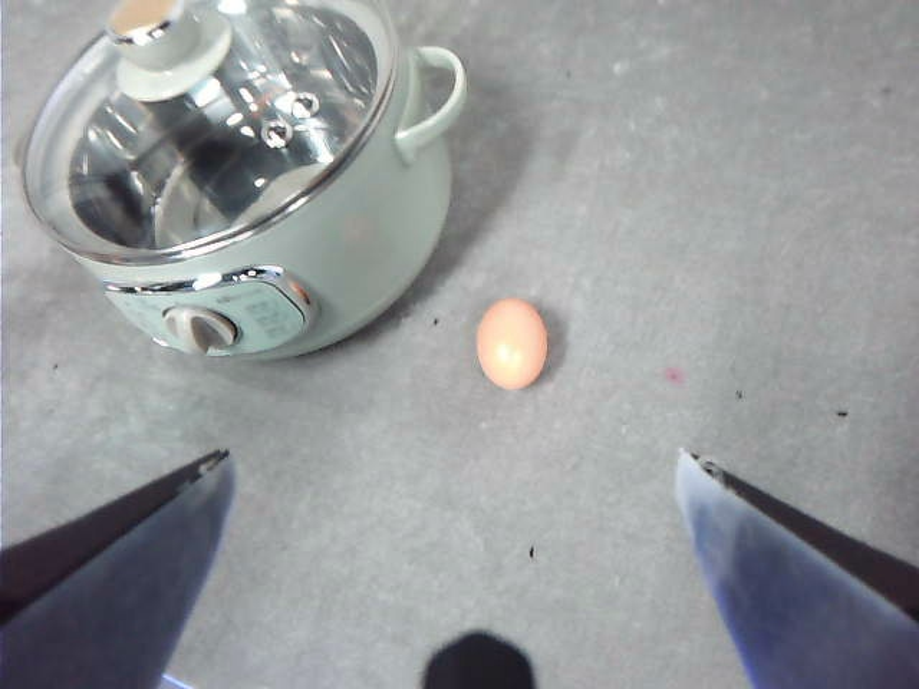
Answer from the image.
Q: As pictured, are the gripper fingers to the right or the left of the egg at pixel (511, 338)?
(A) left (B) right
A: (A) left
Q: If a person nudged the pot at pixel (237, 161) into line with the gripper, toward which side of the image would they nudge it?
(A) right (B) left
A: (A) right
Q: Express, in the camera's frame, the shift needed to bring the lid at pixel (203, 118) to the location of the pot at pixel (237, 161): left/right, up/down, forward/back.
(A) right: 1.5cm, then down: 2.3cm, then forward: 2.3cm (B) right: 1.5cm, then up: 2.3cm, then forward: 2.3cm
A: (A) right: 1.5cm, then down: 2.3cm, then forward: 2.3cm
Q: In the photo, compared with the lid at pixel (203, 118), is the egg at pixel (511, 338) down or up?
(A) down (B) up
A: (A) down
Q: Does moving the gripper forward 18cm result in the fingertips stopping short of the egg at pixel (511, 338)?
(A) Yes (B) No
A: (A) Yes
